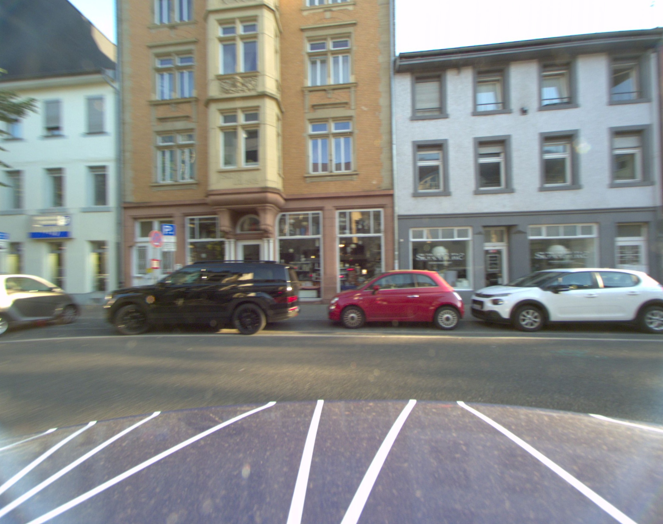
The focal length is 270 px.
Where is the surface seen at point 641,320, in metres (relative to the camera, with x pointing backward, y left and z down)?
(-6.22, -6.77, 1.28)

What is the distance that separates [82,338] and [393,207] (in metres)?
10.5

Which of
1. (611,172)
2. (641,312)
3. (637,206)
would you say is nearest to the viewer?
(641,312)

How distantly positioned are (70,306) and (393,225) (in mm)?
11183

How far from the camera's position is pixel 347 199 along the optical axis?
11.2 metres

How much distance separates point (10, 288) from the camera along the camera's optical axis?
6658 mm

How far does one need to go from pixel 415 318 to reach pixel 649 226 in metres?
10.4

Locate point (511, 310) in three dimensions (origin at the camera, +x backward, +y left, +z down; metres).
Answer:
(-6.51, -4.17, 1.13)

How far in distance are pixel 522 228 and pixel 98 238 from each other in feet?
58.1

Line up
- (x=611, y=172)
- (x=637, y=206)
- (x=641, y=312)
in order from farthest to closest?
1. (x=611, y=172)
2. (x=637, y=206)
3. (x=641, y=312)

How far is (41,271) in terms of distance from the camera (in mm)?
11979

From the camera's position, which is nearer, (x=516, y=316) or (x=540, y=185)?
(x=516, y=316)

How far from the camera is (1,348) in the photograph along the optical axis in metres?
5.79

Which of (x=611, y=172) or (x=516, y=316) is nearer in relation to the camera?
(x=516, y=316)

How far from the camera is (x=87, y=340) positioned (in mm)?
6381

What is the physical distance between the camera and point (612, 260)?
1040 centimetres

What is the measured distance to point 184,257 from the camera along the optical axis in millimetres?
11612

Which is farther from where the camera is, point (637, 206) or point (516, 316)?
point (637, 206)

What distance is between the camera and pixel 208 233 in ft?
45.6

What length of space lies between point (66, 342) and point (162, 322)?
247 centimetres

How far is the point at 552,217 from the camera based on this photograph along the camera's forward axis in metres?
10.5

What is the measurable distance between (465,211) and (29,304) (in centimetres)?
1406

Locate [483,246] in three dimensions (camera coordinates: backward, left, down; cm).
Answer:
(-1084, -589, -60)
